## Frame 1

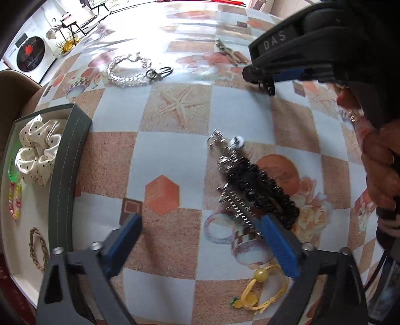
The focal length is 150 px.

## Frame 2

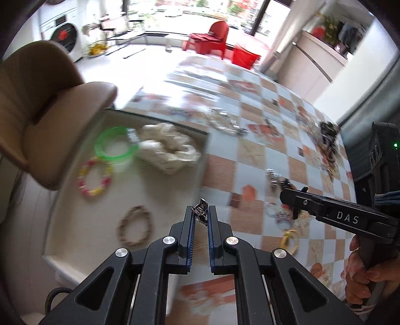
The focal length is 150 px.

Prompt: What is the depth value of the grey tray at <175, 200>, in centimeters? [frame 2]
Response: Looks like 23.0 cm.

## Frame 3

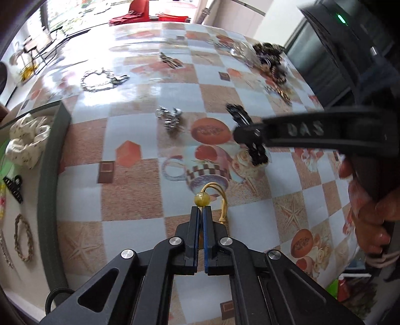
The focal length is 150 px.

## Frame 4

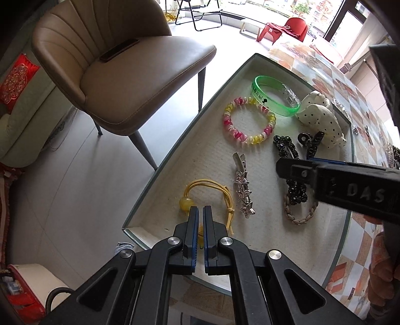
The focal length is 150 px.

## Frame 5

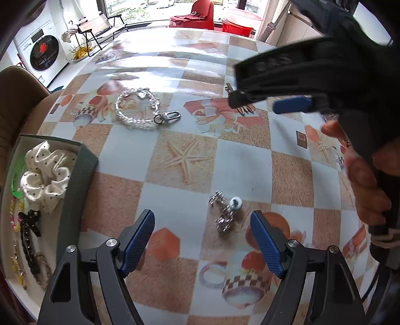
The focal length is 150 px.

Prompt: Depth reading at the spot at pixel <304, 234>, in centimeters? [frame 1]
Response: Close to 12.1 cm.

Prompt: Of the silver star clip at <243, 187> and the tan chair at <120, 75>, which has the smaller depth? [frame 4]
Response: The silver star clip is closest.

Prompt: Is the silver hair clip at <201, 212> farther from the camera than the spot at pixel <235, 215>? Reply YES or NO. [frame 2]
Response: NO

